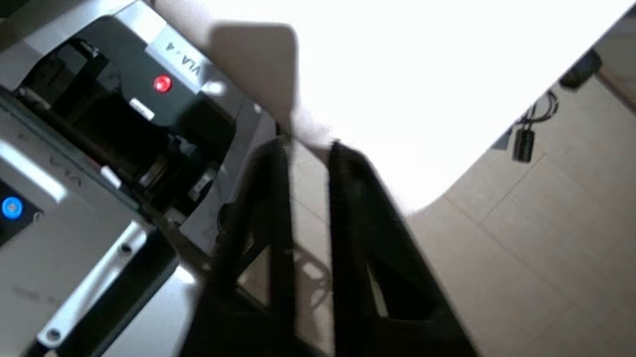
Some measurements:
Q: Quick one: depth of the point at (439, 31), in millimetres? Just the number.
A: 305
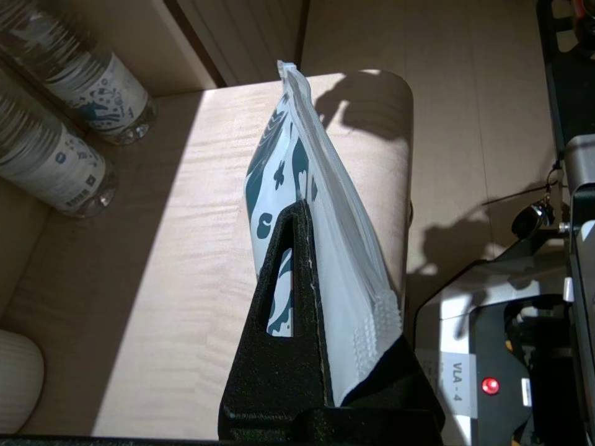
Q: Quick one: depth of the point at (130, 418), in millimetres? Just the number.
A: 294
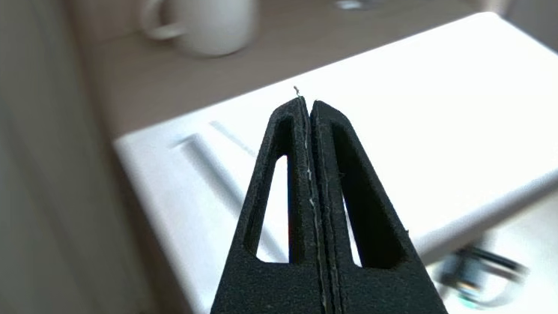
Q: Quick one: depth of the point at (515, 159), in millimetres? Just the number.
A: 444
